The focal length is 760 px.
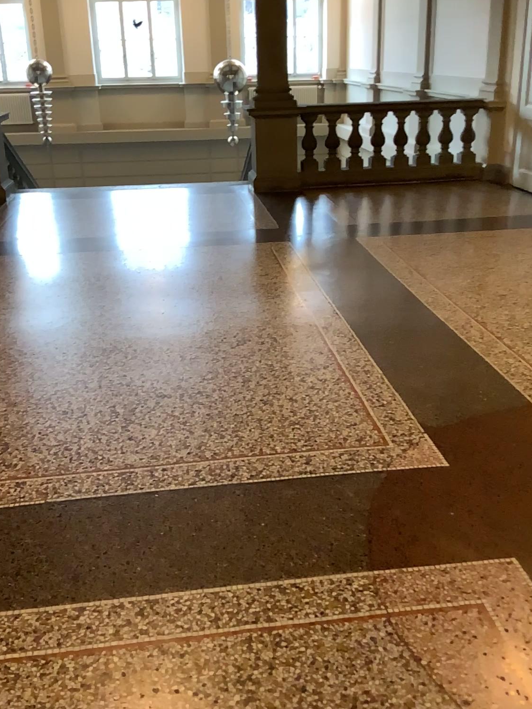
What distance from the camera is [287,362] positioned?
3842 millimetres

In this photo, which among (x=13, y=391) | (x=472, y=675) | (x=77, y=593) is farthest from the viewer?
(x=13, y=391)

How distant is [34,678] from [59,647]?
11cm

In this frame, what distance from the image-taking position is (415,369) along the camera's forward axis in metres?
3.73

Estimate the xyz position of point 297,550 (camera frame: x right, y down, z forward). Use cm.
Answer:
(10, 62, 241)

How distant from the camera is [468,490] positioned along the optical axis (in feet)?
8.89

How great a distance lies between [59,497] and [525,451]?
1770mm

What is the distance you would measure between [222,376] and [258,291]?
1373 millimetres

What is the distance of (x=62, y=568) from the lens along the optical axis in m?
2.34

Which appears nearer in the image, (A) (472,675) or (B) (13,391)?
(A) (472,675)

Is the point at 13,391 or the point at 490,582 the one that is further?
the point at 13,391

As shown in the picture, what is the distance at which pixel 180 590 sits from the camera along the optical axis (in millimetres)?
2247

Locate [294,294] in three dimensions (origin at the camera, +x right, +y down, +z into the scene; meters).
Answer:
(0.18, -0.39, 4.87)

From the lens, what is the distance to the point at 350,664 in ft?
6.43

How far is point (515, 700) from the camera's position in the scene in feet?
6.07

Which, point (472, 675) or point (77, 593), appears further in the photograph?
point (77, 593)

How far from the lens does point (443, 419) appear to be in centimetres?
323

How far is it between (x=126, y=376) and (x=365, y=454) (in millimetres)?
1332

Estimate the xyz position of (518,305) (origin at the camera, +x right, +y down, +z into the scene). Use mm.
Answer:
(1545, -300, 4623)

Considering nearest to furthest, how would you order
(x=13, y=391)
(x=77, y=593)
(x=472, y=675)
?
(x=472, y=675)
(x=77, y=593)
(x=13, y=391)

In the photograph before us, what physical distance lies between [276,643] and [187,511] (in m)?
0.70

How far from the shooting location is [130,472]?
9.42 feet

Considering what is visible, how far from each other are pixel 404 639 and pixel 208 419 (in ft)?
4.78
